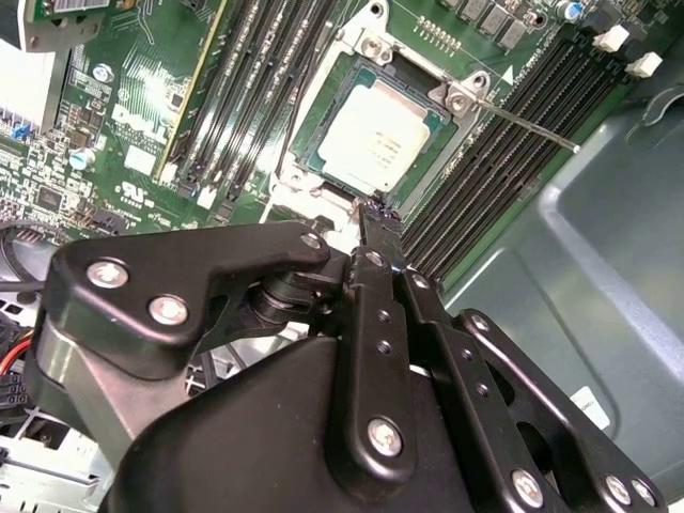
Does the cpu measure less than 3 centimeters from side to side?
no
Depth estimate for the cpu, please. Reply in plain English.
The range from the camera to the cpu is 19.9 centimeters.
